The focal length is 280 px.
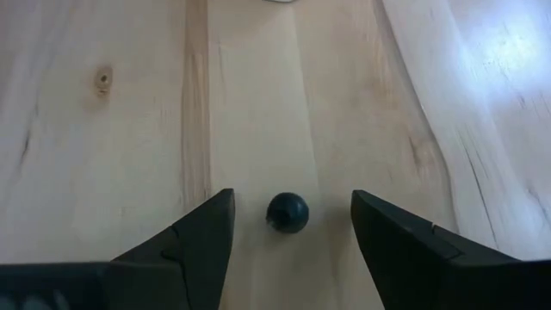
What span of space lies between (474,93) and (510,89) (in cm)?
2.0

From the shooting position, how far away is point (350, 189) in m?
0.12

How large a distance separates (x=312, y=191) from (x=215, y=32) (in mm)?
92

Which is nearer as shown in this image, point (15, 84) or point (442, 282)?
point (442, 282)

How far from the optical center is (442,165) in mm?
124

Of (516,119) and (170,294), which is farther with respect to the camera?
(516,119)

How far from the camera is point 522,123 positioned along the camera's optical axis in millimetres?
133

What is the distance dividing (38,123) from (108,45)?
0.05 m

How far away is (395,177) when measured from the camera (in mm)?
121

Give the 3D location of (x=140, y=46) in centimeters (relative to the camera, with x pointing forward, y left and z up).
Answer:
(13.4, 6.4, 5.2)

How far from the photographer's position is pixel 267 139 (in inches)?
4.83

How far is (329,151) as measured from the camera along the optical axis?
12.3 cm

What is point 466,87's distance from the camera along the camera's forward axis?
0.453 ft

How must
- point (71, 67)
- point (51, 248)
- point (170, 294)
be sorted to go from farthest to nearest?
point (71, 67) > point (51, 248) > point (170, 294)

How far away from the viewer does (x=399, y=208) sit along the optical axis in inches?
3.53

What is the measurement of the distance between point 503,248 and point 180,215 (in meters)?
0.13

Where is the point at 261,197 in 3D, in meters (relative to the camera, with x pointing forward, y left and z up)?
(0.114, 0.005, -0.017)

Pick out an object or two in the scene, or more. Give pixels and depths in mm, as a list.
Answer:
- small dark round berry (287, 212): 105 mm
